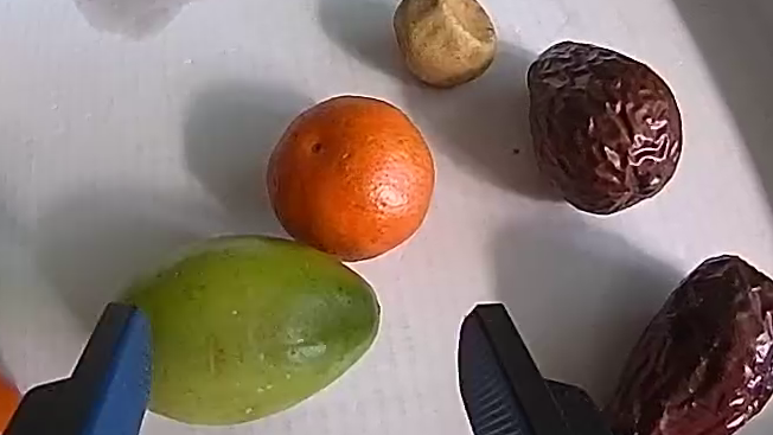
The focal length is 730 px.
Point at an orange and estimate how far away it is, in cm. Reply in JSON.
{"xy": [351, 172], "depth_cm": 14.5}
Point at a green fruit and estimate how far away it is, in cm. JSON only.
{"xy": [259, 322], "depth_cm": 12.9}
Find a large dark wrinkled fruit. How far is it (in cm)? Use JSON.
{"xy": [608, 129], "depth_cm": 14.4}
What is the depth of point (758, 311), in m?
0.114
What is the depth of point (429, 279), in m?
0.162
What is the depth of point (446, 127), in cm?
18.1
